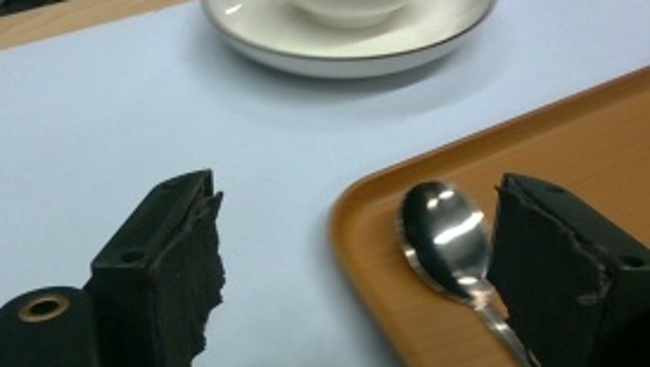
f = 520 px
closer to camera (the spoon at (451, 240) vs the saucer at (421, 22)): the spoon
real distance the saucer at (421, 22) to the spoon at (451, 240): 0.182m
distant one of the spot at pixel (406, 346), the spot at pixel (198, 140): the spot at pixel (198, 140)
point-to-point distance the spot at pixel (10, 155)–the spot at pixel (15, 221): 0.052m
